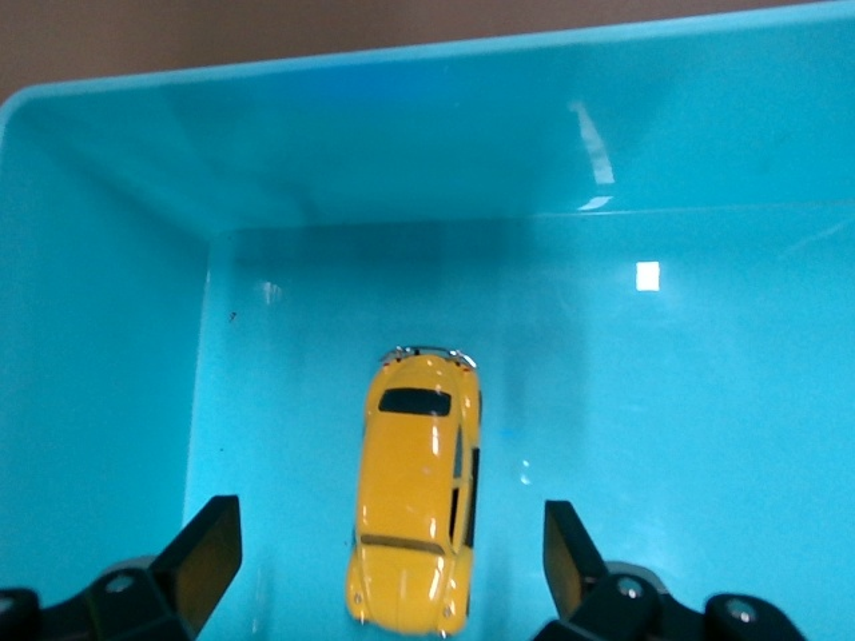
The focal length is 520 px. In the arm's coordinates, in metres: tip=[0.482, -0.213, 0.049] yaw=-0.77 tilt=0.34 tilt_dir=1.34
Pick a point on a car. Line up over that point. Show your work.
Car: pixel (408, 586)
Going straight down, the gripper lands at: (408, 501)
Gap right in the image ≈ -0.001 m
Gap up in the image ≈ -0.029 m
Image right, in the arm's axes = (cos(yaw), sin(yaw)) = (cos(-0.77), sin(-0.77)) = (0.718, -0.696)
Image up, in the arm's axes = (-sin(yaw), cos(yaw)) = (0.696, 0.718)
Move = gap right × image right + gap up × image up = -0.001 × (0.718, -0.696) + (-0.029) × (0.696, 0.718) = (-0.021, -0.020) m
New position = tip + move = (0.482, -0.213) + (-0.021, -0.020) = (0.461, -0.233) m
Length of the move = √((-0.021)² + (-0.020)²) = 0.029 m
Lined up already (within 0.02 m)? 0.029 ≥ 0.02, so no
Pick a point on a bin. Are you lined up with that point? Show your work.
Bin: pixel (607, 212)
Going straight down, the gripper lands at: (408, 501)
Gap right in the image ≈ 0.080 m
Gap up in the image ≈ 0.115 m
Image right, in the arm's axes = (cos(yaw), sin(yaw)) = (cos(-0.77), sin(-0.77)) = (0.718, -0.696)
Image up, in the arm's axes = (-sin(yaw), cos(yaw)) = (0.696, 0.718)
Move = gap right × image right + gap up × image up = 0.080 × (0.718, -0.696) + 0.115 × (0.696, 0.718) = (0.137, 0.027) m
New position = tip + move = (0.482, -0.213) + (0.137, 0.027) = (0.619, -0.186) m
Length of the move = √(0.137² + 0.027²) = 0.140 m
Lined up (within 0.02 m)? 0.140 ≥ 0.02, so no
